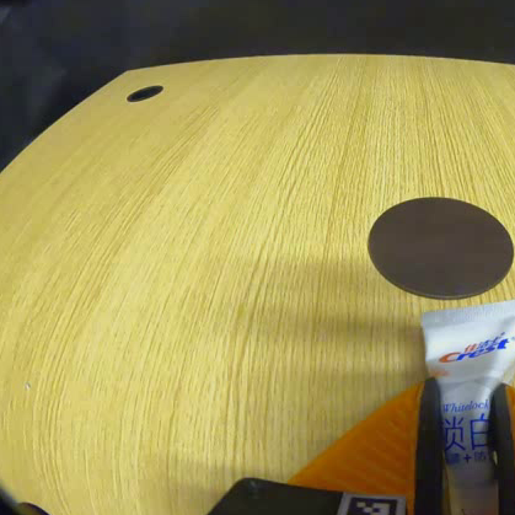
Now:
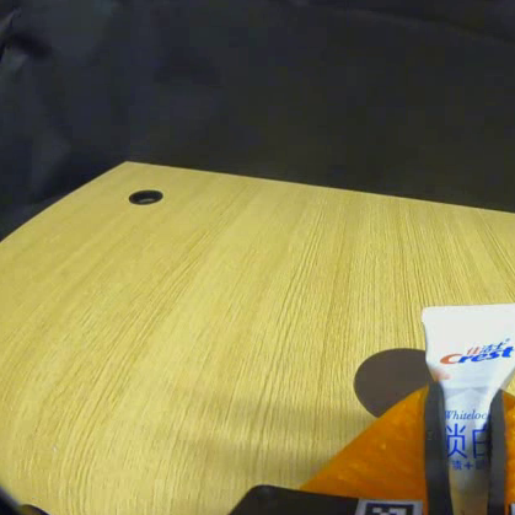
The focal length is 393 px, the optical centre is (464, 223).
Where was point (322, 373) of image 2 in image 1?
[330, 231]
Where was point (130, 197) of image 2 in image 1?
[129, 97]
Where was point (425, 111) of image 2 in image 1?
out of view
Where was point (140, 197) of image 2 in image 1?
[139, 94]
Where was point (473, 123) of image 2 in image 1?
out of view
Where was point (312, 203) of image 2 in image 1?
[325, 71]
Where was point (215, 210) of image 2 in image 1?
[219, 90]
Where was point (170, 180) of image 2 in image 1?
[171, 74]
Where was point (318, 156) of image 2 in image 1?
[329, 24]
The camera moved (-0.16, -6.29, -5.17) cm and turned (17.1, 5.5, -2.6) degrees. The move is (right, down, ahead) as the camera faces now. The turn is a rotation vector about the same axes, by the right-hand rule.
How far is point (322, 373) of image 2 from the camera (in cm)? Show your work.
Same point in image 1: (330, 231)
Lens distortion: too large to triangulate
Depth: about 28.2 cm
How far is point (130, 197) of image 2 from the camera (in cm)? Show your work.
Same point in image 1: (129, 97)
Lens distortion: too large to triangulate
Depth: about 41.9 cm
